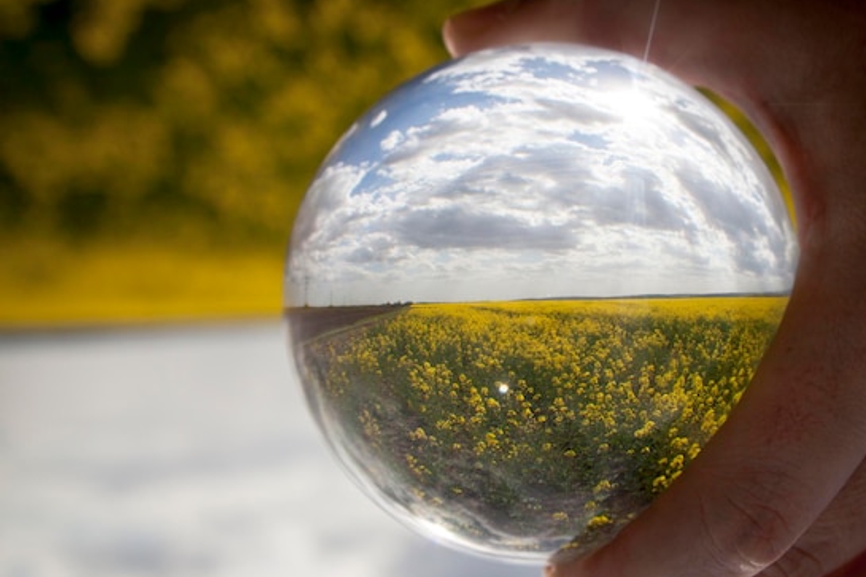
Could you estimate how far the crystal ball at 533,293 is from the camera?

20.6 cm

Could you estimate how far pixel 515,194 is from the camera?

20.9 cm

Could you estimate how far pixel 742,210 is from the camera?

22.0 cm

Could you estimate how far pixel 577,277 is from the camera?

20.7 cm

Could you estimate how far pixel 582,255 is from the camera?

20.7 cm

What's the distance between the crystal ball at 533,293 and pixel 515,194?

1.5 cm

